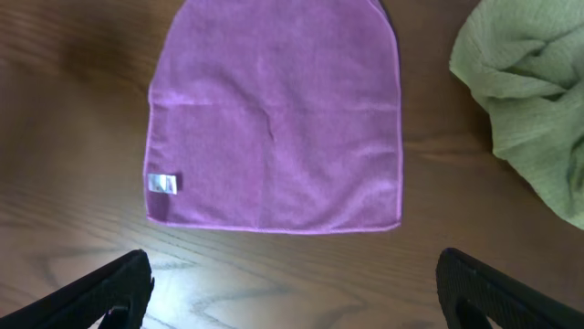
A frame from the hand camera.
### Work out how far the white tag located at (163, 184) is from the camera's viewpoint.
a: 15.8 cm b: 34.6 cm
b

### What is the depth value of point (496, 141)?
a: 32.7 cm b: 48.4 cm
a

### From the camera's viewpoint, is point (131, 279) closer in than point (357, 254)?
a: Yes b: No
a

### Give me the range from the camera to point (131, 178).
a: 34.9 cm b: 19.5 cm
a

